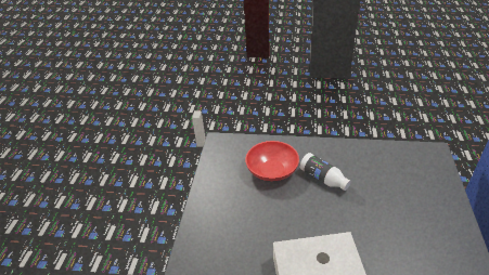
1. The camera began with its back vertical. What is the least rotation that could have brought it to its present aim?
41°
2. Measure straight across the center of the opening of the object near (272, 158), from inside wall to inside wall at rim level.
14.2 centimeters
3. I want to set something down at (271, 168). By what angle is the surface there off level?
0°
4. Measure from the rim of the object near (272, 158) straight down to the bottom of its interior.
3.9 centimeters
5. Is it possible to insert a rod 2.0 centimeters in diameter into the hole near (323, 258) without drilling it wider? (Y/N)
Y
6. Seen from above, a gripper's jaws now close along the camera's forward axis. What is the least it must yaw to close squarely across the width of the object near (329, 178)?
45°
